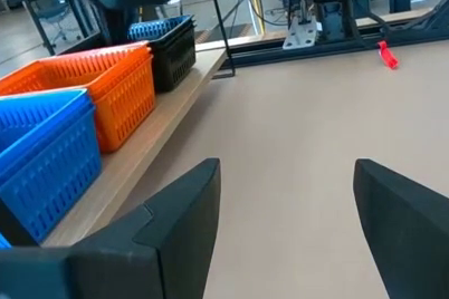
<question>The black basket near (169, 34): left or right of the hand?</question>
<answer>My answer: left.</answer>
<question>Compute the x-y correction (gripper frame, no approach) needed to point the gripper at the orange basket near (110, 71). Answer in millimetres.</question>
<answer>The gripper should go 147 mm to the left and 25 mm down.</answer>
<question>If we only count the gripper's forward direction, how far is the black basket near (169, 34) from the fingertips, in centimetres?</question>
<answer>35.5 cm more.</answer>
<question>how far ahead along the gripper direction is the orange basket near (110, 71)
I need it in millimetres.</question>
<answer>Around 231 mm to go.</answer>
